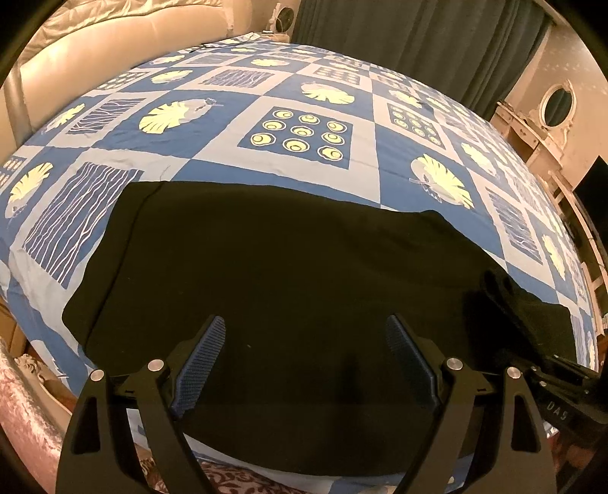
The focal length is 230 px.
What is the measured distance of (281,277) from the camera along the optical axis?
0.15m

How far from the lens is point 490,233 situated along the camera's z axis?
0.28 metres

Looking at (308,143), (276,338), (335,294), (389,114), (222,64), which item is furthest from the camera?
(222,64)

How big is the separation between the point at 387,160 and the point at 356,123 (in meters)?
0.12

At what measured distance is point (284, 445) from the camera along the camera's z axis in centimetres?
9.5

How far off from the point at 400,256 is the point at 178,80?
25.60 inches

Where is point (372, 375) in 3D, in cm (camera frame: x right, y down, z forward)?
(4.3, 7.5, 12.8)

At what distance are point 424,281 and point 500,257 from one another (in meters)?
0.20

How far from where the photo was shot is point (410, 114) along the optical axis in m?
0.49

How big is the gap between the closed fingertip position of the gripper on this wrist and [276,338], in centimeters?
2.2

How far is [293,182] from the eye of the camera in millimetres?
242

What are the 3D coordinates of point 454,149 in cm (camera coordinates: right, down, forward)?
(35.8, -25.2, 43.1)

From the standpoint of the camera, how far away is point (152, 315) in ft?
0.41

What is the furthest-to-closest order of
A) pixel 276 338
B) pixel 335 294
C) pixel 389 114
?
pixel 389 114 > pixel 335 294 > pixel 276 338

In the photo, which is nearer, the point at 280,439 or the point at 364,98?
the point at 280,439

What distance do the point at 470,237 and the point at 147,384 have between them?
34.5 centimetres

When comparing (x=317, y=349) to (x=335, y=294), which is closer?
(x=317, y=349)

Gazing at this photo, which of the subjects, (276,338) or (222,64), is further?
(222,64)

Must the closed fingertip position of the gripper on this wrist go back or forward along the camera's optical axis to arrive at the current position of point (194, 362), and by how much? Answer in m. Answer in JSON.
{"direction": "back", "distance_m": 0.055}

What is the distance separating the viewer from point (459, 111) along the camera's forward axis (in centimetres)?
82.5

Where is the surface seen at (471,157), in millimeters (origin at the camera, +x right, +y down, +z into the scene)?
(426, -250, 443)

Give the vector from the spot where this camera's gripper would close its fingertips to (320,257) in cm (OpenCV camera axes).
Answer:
(1.2, -3.4, 3.8)

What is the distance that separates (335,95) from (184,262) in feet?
1.66

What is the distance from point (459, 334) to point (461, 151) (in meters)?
0.51

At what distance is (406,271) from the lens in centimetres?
18.3

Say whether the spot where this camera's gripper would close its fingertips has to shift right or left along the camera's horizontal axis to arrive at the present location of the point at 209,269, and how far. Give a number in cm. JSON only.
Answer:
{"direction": "left", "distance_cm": 6.2}

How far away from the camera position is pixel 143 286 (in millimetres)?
131
